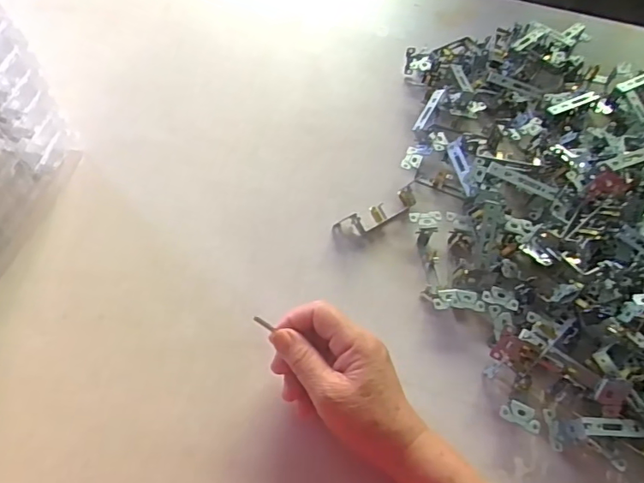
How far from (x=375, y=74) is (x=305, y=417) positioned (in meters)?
0.435

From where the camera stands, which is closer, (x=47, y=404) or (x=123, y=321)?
(x=47, y=404)

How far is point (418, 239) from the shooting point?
20.77 inches

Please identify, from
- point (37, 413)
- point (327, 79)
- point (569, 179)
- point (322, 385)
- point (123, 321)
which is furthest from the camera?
point (327, 79)

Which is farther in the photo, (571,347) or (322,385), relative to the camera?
(571,347)

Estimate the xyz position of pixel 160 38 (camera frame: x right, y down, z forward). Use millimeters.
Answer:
(-209, -263, 664)

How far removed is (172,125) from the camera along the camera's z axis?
586 millimetres

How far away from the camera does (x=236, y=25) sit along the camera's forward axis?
69.3 cm

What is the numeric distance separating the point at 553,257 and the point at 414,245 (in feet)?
0.427

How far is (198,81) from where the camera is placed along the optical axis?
62.5 centimetres

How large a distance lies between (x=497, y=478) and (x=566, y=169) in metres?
0.314

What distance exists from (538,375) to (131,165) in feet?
1.505

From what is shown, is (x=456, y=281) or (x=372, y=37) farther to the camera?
(x=372, y=37)

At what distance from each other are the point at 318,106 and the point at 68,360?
0.379 m

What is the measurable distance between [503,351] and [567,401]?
6.5 cm

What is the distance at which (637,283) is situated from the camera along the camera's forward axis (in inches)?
18.91

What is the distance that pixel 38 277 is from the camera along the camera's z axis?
47.1cm

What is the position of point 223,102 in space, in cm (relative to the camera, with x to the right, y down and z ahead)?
(-11.6, -16.5, 61.0)

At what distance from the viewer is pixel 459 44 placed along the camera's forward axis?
0.669 m

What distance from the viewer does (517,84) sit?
2.073 feet

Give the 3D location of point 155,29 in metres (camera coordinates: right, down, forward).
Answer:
(-0.218, -0.278, 0.673)

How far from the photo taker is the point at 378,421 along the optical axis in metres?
0.362

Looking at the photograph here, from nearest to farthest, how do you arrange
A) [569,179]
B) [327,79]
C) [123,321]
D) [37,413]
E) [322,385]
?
1. [322,385]
2. [37,413]
3. [123,321]
4. [569,179]
5. [327,79]
